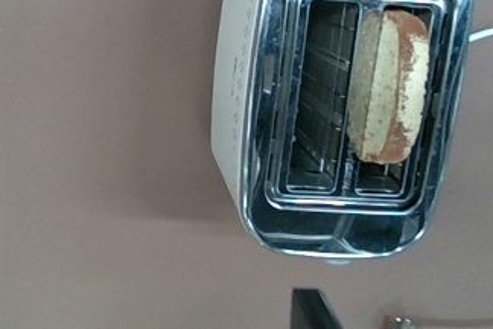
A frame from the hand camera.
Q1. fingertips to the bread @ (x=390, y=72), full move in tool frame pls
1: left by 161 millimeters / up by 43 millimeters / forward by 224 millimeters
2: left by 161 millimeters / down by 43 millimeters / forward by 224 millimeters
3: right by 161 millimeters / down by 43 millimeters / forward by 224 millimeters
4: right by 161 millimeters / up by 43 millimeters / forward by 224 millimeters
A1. 4: right by 161 millimeters / up by 43 millimeters / forward by 224 millimeters

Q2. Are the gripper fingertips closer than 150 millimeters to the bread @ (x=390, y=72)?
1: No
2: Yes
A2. 1: No

